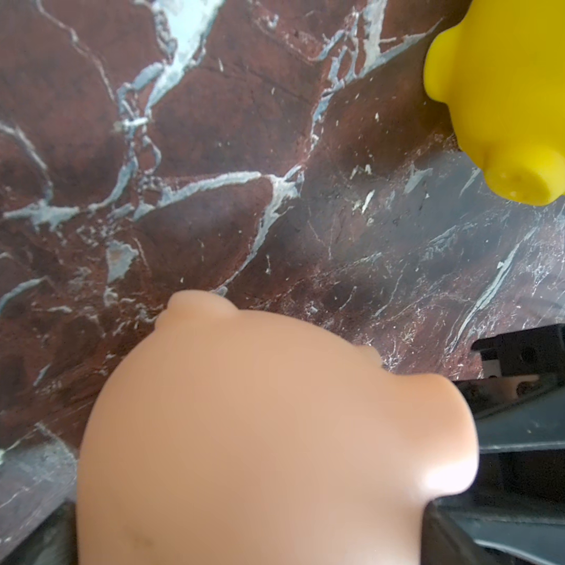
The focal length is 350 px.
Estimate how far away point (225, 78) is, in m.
0.12
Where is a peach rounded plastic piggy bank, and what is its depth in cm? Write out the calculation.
Position in the image: (267, 459)
Endpoints: (81, 456), (470, 483)
Size in pixels = sqrt((470 - 81)**2 + (483 - 456)**2) = 390 px
True size ~ 8.9 cm
Depth = focal length * true size / size in pixels = 350 * 8.9 / 390 = 8.0 cm
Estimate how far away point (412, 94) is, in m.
0.17
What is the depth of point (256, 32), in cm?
12.3
